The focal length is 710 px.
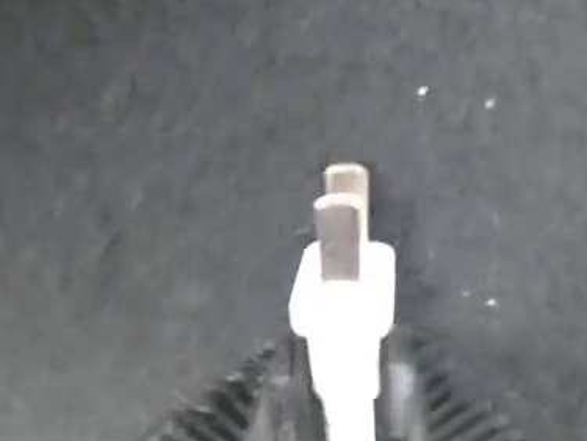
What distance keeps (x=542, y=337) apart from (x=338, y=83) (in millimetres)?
55

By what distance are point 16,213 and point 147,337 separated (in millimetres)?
28

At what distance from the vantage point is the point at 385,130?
10.8cm

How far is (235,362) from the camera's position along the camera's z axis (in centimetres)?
12.2

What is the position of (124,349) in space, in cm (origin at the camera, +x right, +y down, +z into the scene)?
(-2.8, 2.2, 12.2)

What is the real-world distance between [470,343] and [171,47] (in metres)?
0.067

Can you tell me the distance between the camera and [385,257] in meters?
0.112

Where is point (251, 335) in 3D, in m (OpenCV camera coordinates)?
(-0.007, 0.019, 0.120)

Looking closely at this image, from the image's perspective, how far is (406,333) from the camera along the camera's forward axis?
0.114 metres

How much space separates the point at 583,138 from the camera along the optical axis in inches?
4.18

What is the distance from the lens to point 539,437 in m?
0.123

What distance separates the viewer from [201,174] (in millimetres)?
112

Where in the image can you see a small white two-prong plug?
(340, 308)

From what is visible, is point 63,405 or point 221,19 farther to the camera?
point 63,405

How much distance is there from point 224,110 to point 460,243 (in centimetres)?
4.2

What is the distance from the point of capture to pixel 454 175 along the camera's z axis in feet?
0.359
